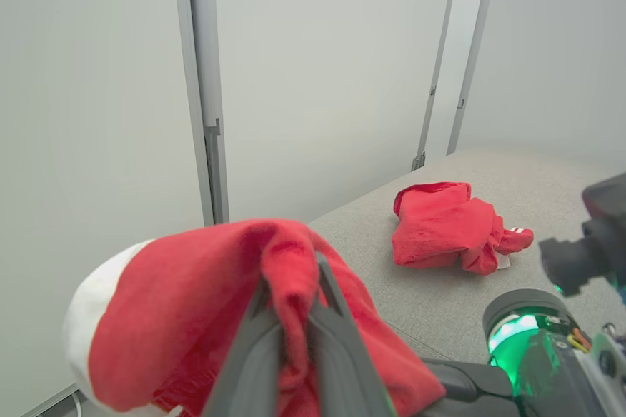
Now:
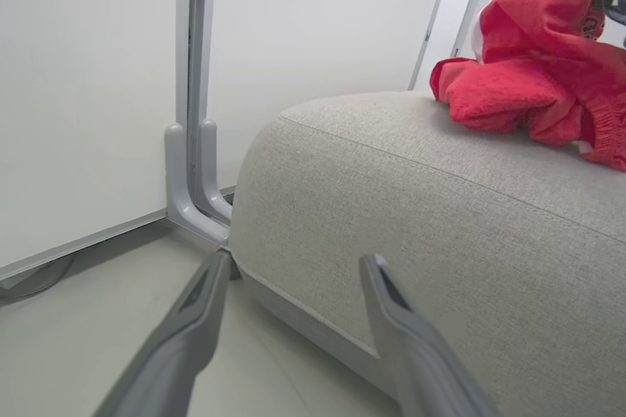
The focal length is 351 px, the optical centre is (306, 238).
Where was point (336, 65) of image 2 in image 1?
[344, 154]
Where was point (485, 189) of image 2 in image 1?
[407, 336]
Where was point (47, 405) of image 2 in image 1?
out of view
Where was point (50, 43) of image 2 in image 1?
[115, 222]
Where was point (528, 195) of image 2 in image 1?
[437, 342]
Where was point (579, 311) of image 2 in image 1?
out of view
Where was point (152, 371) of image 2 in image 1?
on the gripper
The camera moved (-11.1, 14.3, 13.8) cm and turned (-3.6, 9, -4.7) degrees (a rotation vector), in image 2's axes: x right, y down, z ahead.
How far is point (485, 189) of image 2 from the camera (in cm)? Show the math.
Match in image 1: (407, 336)
Lens distortion: small
With the camera's turn undone = (407, 336) rotated by (3.6, -9, 4.7) degrees = (341, 315)
Shift in x = 341 - 485 = -144 px
Pixels from centre = 341 - 306 = 35 px
Depth = (focal length * move right - pixels from centre * move ahead) / shift = (351 * (-11.1) - 35 * 13.8) / (-144) = (-3896.1 - 483) / (-144) = -4379.1 / (-144) = 30.4 cm
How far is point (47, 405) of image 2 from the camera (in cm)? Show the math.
Match in image 1: out of view, so can't triangulate
Depth ≈ 40.9 cm
